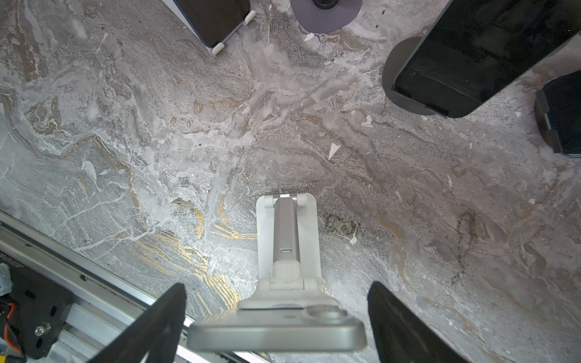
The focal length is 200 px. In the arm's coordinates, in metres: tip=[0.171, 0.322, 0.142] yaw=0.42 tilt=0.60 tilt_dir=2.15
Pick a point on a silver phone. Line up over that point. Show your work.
Silver phone: at (276, 338)
Where the gripper would land: (273, 293)
Gap right in the picture ≈ 0.003 m
Gap up in the picture ≈ -0.006 m
Picture right, in the arm's axes = (cos(yaw), sin(yaw)) = (cos(0.42), sin(0.42)) = (0.913, 0.408)
Picture up, in the arm's axes = (-sin(yaw), cos(yaw)) = (-0.408, 0.913)
Move = gap right × picture right + gap up × picture up = 0.003 × (0.913, 0.408) + (-0.006) × (-0.408, 0.913) = (0.005, -0.004) m
Goal = tip + move = (0.171, 0.322) + (0.005, -0.004) = (0.176, 0.318) m
Length of the move = √(0.005² + (-0.004)²) = 0.006 m
Lined up already (within 0.02 m)? 0.006 < 0.02, so yes
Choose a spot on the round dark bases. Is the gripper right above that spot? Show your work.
Round dark bases: at (390, 68)
Where the gripper would land: (273, 293)
Gap right in the picture ≈ 0.120 m
Gap up in the picture ≈ 0.183 m
Picture right, in the arm's axes = (cos(yaw), sin(yaw)) = (cos(0.42), sin(0.42)) = (0.913, 0.408)
Picture up, in the arm's axes = (-sin(yaw), cos(yaw)) = (-0.408, 0.913)
Move = gap right × picture right + gap up × picture up = 0.120 × (0.913, 0.408) + 0.183 × (-0.408, 0.913) = (0.035, 0.216) m
Goal = tip + move = (0.171, 0.322) + (0.035, 0.216) = (0.206, 0.538) m
Length of the move = √(0.035² + 0.216²) = 0.219 m
Lined up (within 0.02 m)? 0.219 ≥ 0.02, so no
